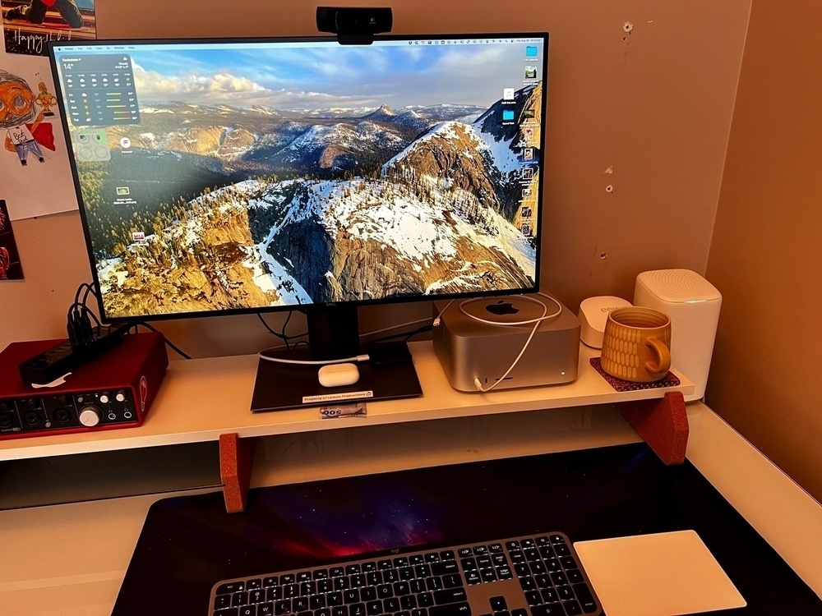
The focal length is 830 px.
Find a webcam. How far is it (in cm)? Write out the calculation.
Location: (354, 23)
Edge pixels: (316, 21), (393, 24)
Size in pixels = sqrt((393 - 316)^2 + (24 - 21)^2) = 77 px
True size ≈ 9.1 cm
Depth = focal length * true size / size in pixels = 830 * 9.1 / 77 = 98.1 cm
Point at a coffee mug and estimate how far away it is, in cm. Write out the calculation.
Location: (637, 344)
Edge pixels: (635, 306), (638, 382)
Size in pixels = sqrt((638 - 635)^2 + (382 - 306)^2) = 76 px
True size ≈ 9.9 cm
Depth = focal length * true size / size in pixels = 830 * 9.9 / 76 = 108.1 cm
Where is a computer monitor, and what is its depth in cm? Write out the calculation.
Location: (304, 172)
Edge pixels: (74, 176), (538, 168)
Size in pixels = sqrt((538 - 74)^2 + (176 - 168)^2) = 464 px
True size ≈ 57.7 cm
Depth = focal length * true size / size in pixels = 830 * 57.7 / 464 = 103.2 cm
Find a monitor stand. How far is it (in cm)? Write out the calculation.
Location: (332, 347)
Edge pixels: (256, 376), (411, 360)
Size in pixels = sqrt((411 - 256)^2 + (376 - 360)^2) = 156 px
True size ≈ 21.0 cm
Depth = focal length * true size / size in pixels = 830 * 21.0 / 156 = 111.7 cm
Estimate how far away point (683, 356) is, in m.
1.18
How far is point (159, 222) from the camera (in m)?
1.02
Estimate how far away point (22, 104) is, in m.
1.10
